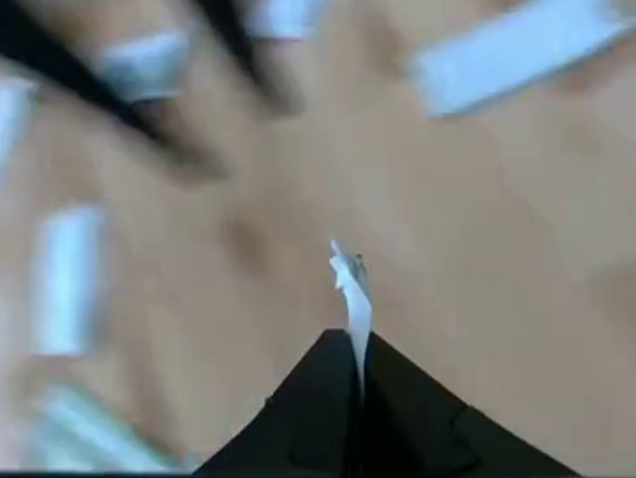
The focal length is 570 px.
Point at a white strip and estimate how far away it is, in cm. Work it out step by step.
Pixel: (557, 30)
Edges: (421, 94), (618, 0)
Apparent span = √((618 - 421)² + (94 - 0)²) = 218 px
True span ≈ 9.3 cm
Distance from the camera = focal length · true span / apparent span = 570 · 9.3 / 218 = 24.3 cm
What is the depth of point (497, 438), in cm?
6.6
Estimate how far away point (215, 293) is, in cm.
27.3
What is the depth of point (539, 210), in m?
0.230
